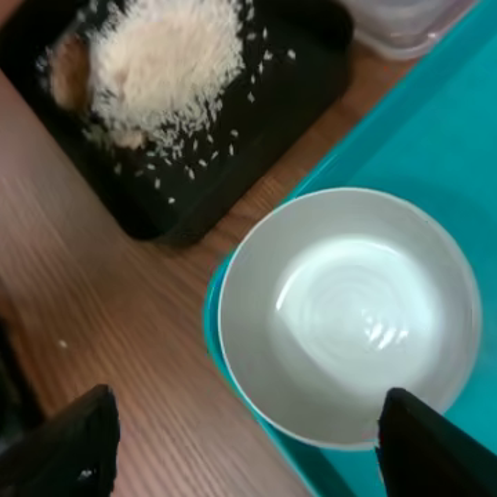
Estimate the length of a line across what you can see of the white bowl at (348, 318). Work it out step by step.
Physical size ≈ 12.4 cm
Opposite edges: (231, 375), (464, 256)
Size in pixels = √((464 − 231)² + (375 − 256)²) = 262 px
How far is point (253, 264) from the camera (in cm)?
23.9
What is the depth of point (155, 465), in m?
0.274
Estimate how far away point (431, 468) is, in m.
0.070
